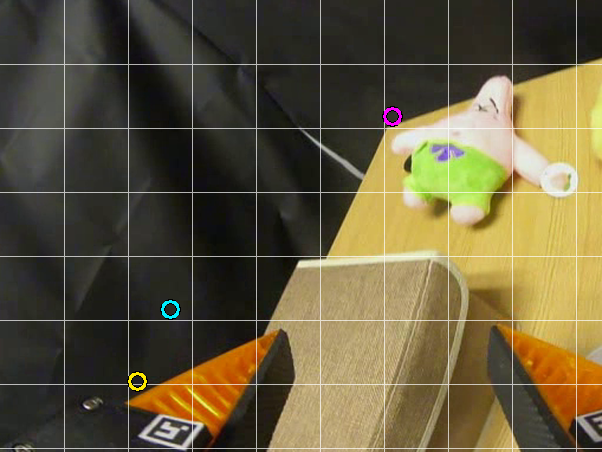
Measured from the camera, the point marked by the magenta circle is 100.3cm away.
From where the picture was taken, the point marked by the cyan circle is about 97.3cm away.
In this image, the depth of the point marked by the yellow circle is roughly 90.5cm.
